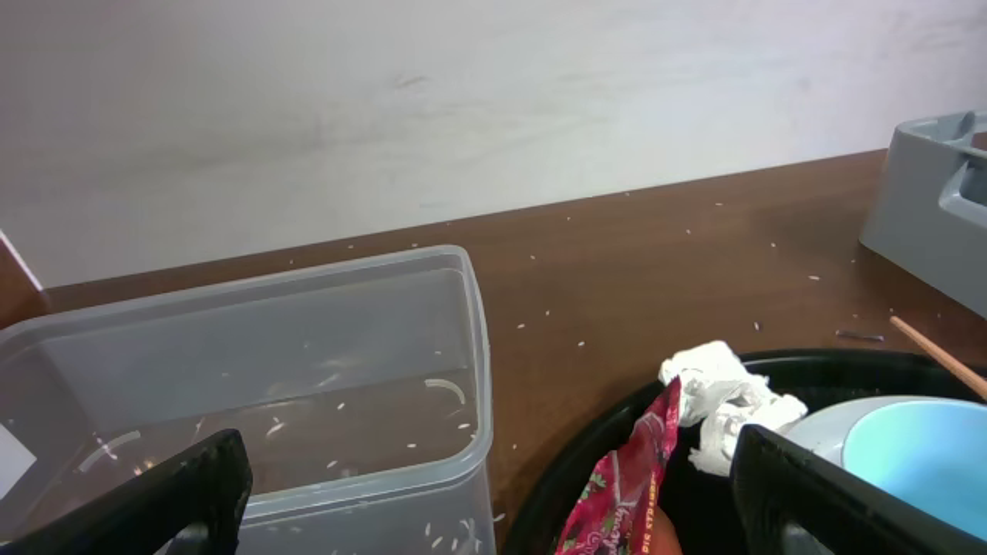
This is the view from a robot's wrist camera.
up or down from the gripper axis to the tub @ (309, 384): down
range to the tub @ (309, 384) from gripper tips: 31.6 centimetres
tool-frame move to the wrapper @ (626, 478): right: 6.8 centimetres; down: 13.1 centimetres; forward: 11.3 centimetres
